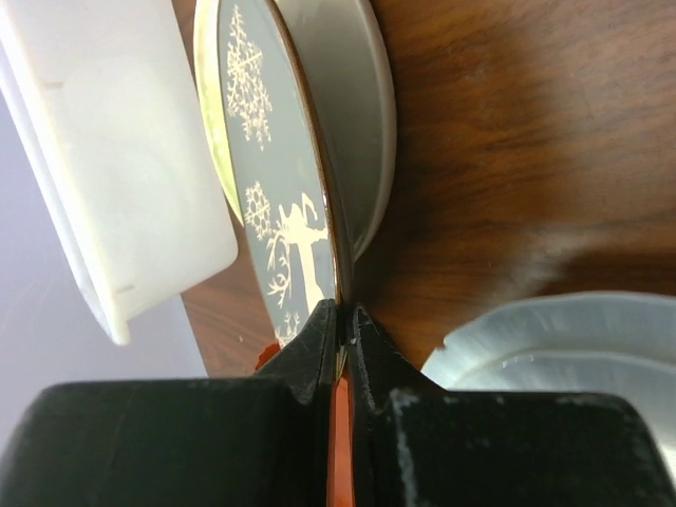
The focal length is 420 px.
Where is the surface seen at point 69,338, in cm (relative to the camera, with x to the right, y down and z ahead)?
(-39.9, 11.3, 59.1)

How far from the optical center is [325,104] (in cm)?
21.5

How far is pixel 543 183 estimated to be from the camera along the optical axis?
0.151 metres

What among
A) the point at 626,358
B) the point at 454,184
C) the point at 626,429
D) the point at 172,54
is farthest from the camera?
the point at 172,54

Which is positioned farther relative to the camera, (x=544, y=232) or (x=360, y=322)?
(x=544, y=232)

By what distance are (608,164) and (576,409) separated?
0.418ft

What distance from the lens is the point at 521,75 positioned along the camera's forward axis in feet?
0.475

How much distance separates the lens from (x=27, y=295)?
0.561m

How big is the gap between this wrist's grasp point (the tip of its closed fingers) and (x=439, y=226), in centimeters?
7.4

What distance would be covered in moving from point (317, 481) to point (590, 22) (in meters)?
0.145

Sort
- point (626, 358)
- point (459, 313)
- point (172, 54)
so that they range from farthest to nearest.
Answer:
point (172, 54) → point (459, 313) → point (626, 358)

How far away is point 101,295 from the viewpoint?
301 millimetres

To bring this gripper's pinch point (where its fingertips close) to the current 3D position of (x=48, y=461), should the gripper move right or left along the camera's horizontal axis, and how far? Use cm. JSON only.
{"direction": "left", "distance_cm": 2.1}

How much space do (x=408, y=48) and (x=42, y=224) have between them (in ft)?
1.944

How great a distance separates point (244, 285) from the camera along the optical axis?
422 mm

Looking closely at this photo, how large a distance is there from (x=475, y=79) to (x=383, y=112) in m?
0.044

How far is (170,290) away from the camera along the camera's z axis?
1.124 feet

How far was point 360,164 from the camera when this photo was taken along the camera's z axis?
209 mm

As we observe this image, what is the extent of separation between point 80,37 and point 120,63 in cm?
2.7

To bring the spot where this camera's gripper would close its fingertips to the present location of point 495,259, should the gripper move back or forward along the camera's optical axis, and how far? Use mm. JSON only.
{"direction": "forward", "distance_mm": 29}

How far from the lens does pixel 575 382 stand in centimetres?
12.1

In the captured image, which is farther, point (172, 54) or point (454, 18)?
point (172, 54)

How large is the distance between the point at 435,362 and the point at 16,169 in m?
0.630

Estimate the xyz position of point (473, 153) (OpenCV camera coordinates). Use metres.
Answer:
(0.052, -0.044, 0.169)

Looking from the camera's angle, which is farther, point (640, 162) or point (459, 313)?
point (459, 313)

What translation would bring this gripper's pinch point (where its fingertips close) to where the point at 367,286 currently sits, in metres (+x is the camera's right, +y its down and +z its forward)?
(0.014, -0.001, 0.107)

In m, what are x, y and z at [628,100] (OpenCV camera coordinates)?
(0.085, -0.048, 0.123)
